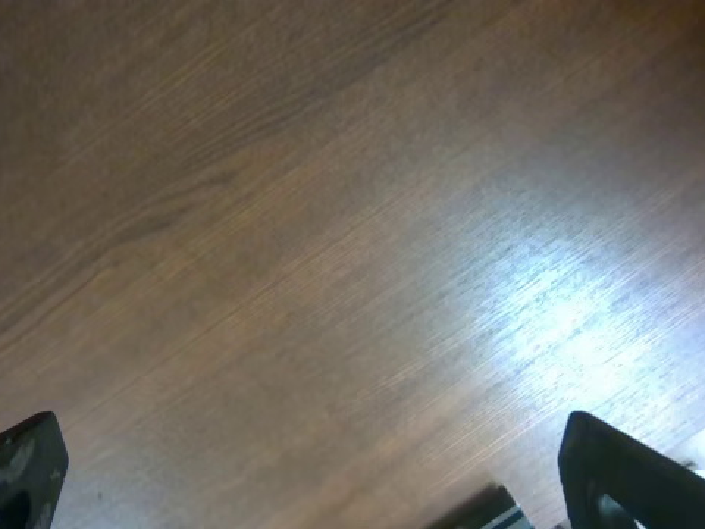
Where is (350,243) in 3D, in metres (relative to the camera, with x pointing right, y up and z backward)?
(-0.002, 0.015, -0.330)

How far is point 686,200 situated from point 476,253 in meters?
0.158

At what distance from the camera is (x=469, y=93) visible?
321 millimetres

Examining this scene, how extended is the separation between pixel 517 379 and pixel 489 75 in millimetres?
221

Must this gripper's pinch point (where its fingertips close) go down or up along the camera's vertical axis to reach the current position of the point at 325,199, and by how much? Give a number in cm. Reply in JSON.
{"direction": "up", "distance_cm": 7.9}

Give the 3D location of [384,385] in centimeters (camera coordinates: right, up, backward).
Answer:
(2.3, -9.0, -35.7)

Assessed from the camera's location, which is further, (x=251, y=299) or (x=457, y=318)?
(x=457, y=318)

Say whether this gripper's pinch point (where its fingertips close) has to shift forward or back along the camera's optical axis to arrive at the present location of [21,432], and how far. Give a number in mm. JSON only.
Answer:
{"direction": "back", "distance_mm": 17}

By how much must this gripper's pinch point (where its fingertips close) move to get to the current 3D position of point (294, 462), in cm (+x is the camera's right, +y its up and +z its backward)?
(-3.7, -11.6, -26.5)

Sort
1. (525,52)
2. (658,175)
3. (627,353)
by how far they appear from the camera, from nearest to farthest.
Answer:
(525,52), (658,175), (627,353)

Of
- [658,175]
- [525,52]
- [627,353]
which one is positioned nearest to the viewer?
[525,52]

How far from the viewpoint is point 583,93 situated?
33.2 cm

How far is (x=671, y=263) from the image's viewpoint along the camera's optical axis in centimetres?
36.8

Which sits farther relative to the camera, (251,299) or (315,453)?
(315,453)

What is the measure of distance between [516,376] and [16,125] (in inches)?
15.23

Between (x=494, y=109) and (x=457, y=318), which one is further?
(x=457, y=318)

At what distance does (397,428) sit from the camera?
366 mm

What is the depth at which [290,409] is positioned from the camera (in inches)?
13.77

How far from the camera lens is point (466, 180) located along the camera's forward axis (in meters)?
0.333

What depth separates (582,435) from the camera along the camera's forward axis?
91mm

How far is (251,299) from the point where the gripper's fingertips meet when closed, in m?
0.243

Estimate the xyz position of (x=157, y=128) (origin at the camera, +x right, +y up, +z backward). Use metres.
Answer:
(-0.125, 0.087, -0.297)

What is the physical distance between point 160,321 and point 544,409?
0.971 ft

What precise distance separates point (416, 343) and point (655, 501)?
281mm

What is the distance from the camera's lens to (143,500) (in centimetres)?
34.9

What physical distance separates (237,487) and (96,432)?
112 millimetres

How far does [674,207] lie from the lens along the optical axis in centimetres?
35.9
